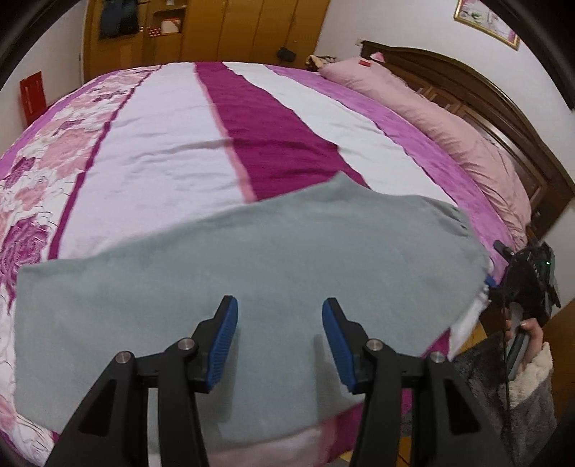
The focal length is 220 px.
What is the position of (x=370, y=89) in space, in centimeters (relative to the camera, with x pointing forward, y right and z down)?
(93.4, 52.5, -88.4)

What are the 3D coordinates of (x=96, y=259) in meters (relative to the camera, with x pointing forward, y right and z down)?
(0.139, -0.152, 0.011)

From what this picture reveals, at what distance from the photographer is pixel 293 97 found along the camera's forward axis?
54.5 cm

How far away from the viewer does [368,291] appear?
181 millimetres

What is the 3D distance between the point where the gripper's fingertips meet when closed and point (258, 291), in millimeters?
34

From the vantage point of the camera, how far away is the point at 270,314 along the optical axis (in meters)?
0.153

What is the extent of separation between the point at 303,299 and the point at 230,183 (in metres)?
0.151

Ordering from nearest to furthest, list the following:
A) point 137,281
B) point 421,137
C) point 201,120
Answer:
point 137,281 → point 201,120 → point 421,137

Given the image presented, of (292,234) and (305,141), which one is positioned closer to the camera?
(292,234)

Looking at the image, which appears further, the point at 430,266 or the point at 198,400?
the point at 430,266

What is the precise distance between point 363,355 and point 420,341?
137 millimetres

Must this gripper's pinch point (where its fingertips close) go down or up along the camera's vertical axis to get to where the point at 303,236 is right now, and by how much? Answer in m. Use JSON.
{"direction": "up", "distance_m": 0.044}

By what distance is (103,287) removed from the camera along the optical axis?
129mm

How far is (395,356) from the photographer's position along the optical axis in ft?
0.217

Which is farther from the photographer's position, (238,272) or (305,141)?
(305,141)

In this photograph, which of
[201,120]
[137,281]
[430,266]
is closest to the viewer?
[137,281]

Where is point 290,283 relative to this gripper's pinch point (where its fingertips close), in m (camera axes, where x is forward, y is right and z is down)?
(0.041, 0.010, -0.006)

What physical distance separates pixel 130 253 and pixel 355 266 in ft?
0.651

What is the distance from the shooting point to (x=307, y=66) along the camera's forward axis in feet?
5.299

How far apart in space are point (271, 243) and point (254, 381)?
113mm

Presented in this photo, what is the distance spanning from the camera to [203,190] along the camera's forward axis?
22.0 cm

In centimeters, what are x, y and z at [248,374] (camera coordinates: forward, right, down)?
(12.3, -1.8, 8.2)

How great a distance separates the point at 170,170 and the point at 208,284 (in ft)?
0.525

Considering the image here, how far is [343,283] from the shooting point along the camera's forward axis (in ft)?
0.597

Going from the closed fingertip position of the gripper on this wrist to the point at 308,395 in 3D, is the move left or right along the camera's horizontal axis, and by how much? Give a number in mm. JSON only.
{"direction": "right", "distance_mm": 20}

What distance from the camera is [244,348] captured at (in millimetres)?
133

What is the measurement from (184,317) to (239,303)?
4.1cm
